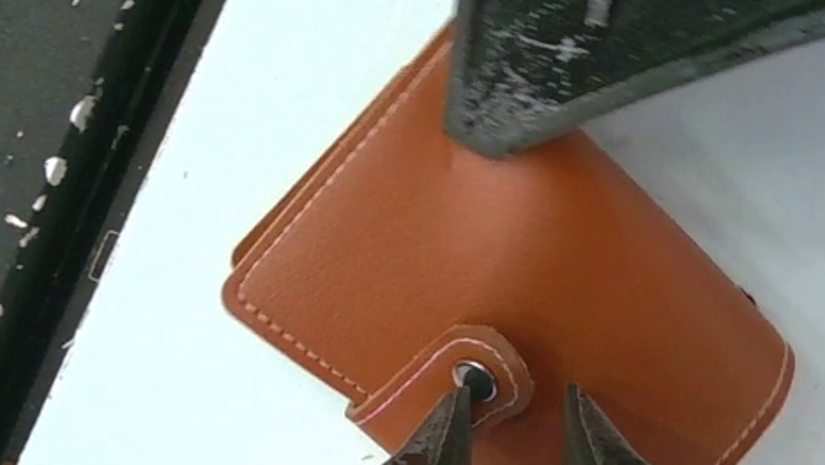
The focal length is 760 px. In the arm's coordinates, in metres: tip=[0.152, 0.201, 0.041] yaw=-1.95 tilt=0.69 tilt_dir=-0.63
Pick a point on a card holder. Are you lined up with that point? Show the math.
Card holder: pixel (437, 262)
Spot straight below the gripper: (515, 406)
Gap right in the picture ~ -0.015 m
Gap up in the picture ~ 0.029 m
Picture right, in the arm's axes = (cos(yaw), sin(yaw)) = (cos(-1.95), sin(-1.95)) = (-0.370, -0.929)
Picture up, in the arm's axes = (-sin(yaw), cos(yaw)) = (0.929, -0.370)
Move = gap right * picture right + gap up * picture up = -0.015 * (-0.370, -0.929) + 0.029 * (0.929, -0.370) = (0.032, 0.003) m
New position = tip + move = (0.152, 0.201) + (0.032, 0.003) = (0.184, 0.204) m
Length of the move = sqrt(0.032**2 + 0.003**2) = 0.032 m
Lined up (within 0.02 m)? 0.032 >= 0.02, so no
